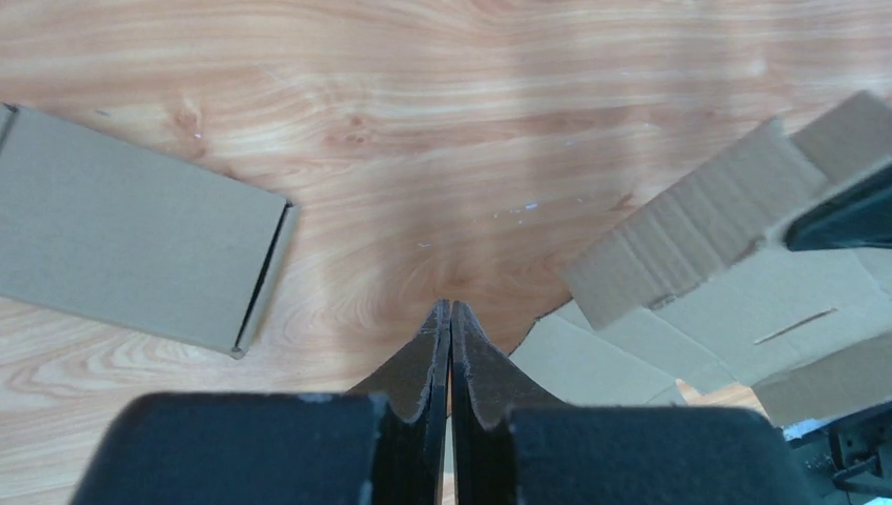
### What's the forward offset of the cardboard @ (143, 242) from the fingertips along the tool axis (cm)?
Around 6.1 cm forward.

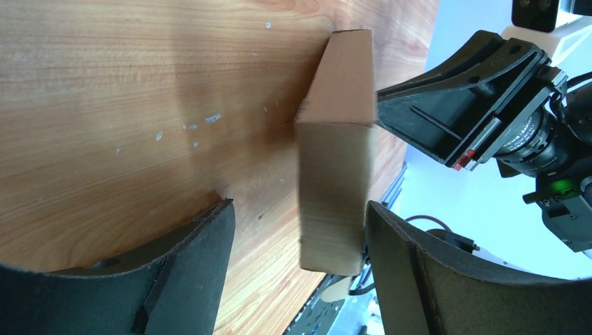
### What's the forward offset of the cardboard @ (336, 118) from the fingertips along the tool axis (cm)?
Around 1.1 cm forward.

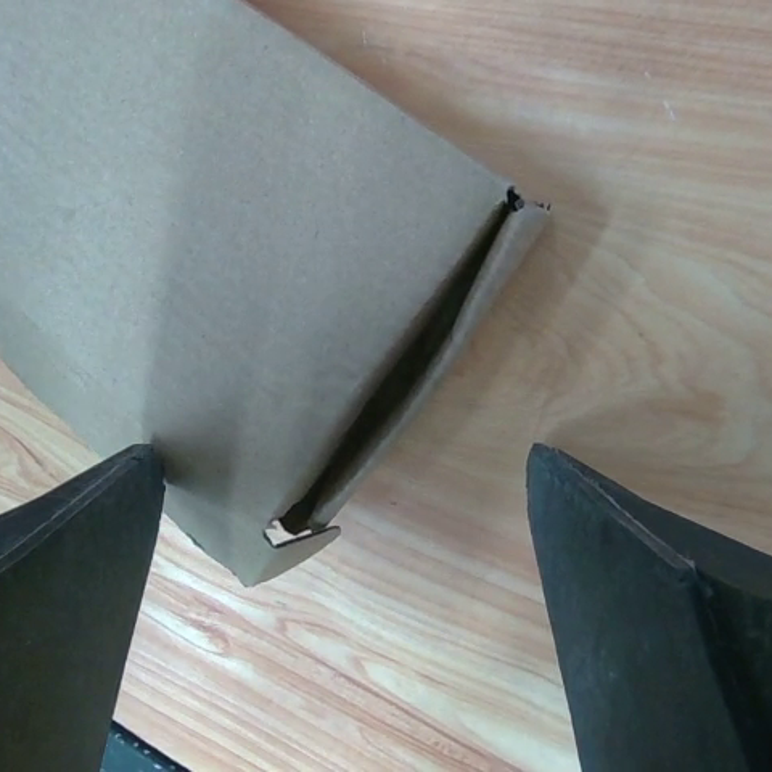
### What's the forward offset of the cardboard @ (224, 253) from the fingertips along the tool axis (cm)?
Around 2.3 cm forward.

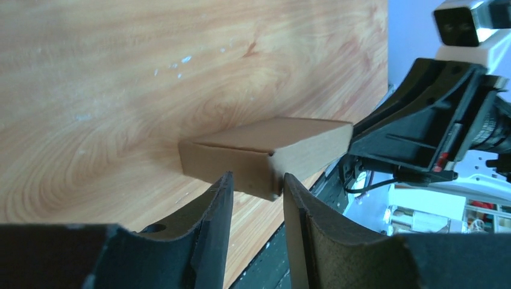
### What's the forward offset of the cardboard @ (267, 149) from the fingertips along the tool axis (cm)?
Around 1.3 cm forward.

